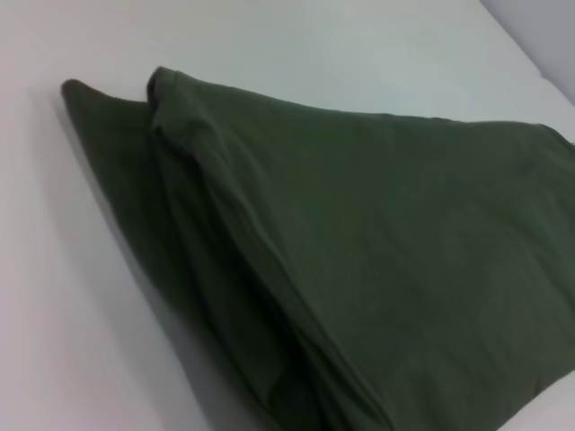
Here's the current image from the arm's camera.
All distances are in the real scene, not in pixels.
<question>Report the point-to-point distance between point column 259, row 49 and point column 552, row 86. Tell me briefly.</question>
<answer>Around 62.7 cm.</answer>
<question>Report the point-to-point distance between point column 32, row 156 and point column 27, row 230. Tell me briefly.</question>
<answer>Around 3.9 cm.</answer>
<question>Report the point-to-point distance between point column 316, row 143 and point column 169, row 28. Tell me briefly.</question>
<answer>Around 12.2 cm.</answer>
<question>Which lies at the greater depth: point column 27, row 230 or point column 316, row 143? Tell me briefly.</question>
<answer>Point column 316, row 143 lies farther out.</answer>
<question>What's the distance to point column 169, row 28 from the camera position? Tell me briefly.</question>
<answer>35.9 cm from the camera.</answer>
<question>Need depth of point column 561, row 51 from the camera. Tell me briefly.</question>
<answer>85.5 cm or so.</answer>
